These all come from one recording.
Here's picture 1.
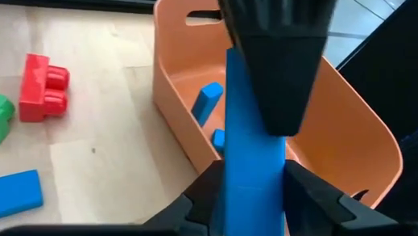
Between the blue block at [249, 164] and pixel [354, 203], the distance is 4.2 centimetres.
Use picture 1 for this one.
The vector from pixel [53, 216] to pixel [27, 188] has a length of 3.2 centimetres.
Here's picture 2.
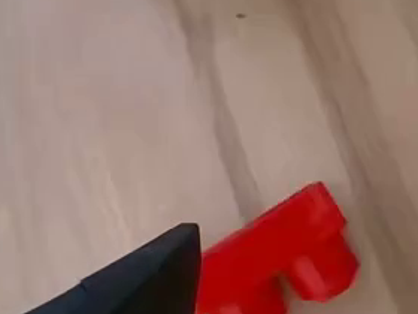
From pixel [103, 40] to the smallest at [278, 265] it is 12.8 centimetres.
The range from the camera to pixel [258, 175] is 20.3 centimetres.
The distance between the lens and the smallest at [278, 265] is 17.2 centimetres.
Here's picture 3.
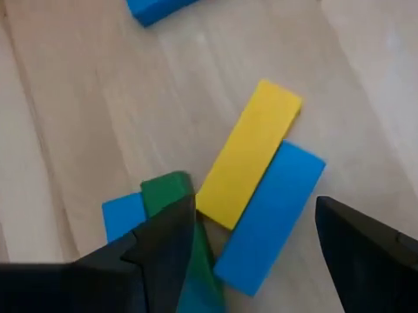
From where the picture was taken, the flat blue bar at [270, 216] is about 13.4 centimetres away.
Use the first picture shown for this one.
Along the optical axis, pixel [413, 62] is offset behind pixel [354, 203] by 95.9 centimetres.
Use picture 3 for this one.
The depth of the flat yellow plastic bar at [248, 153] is 13.9 centimetres.
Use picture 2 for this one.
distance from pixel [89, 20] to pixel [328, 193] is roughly 13.4 centimetres
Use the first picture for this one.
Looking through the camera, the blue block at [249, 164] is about 10.0 centimetres away.
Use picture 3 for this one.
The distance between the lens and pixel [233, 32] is 16.4 centimetres.
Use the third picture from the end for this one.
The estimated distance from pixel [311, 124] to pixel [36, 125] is 31.8 centimetres.
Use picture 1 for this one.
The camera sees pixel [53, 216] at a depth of 23.0 centimetres.
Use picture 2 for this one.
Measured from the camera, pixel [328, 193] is 19.6 centimetres away.
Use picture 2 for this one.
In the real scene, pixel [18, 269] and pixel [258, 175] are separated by 10.7 centimetres, point to point.
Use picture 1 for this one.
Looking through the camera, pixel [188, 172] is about 29.7 centimetres away.
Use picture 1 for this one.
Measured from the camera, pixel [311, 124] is 34.3 centimetres away.
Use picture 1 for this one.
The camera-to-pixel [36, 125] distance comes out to 27.1 centimetres.
